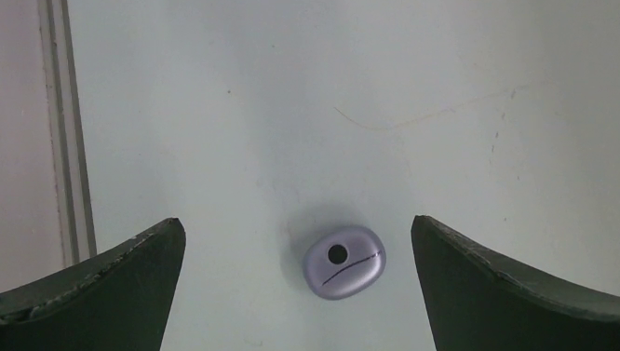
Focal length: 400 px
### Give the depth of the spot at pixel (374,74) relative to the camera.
approx. 33 cm

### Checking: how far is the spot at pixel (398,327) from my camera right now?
approx. 31 cm

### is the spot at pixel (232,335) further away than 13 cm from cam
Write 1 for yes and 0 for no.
1

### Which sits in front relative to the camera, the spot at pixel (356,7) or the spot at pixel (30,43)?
the spot at pixel (356,7)

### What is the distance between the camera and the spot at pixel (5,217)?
approx. 34 cm

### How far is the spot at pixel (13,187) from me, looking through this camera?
approx. 35 cm

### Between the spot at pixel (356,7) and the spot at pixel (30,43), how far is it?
approx. 33 cm

